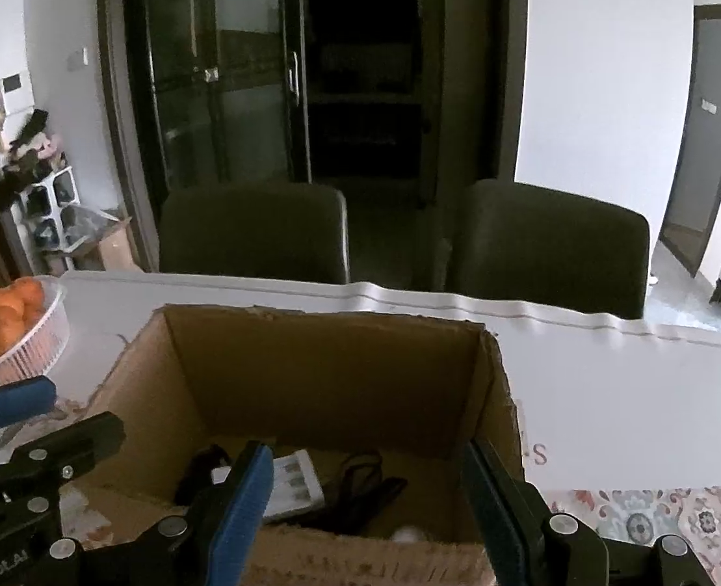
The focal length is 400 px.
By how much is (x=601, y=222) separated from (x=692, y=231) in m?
2.91

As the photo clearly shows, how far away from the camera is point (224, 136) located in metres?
1.44

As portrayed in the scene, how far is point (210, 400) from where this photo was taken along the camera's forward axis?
0.31 m

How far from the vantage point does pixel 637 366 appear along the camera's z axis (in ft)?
1.36

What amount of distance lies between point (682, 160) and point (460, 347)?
3748 mm

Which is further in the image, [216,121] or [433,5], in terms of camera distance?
[216,121]

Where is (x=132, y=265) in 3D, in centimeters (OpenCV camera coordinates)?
(-106.1, -15.9, 166.5)

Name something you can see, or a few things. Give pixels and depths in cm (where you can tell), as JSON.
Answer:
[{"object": "black cable", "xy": [367, 491]}, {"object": "cardboard box", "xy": [334, 364], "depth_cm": 27.0}, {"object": "battery charger", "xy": [295, 478], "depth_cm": 26.0}]

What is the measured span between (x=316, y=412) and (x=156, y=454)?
0.423 ft

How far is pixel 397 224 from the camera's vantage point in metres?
1.64

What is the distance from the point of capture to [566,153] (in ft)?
3.69

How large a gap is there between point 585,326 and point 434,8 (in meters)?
1.26

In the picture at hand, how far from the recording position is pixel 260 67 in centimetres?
126.6

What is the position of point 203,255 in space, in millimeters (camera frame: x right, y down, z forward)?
(-272, -71, 663)

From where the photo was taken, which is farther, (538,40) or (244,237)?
(538,40)

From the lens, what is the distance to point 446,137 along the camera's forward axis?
141.0 cm

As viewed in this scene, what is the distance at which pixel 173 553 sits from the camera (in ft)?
0.20
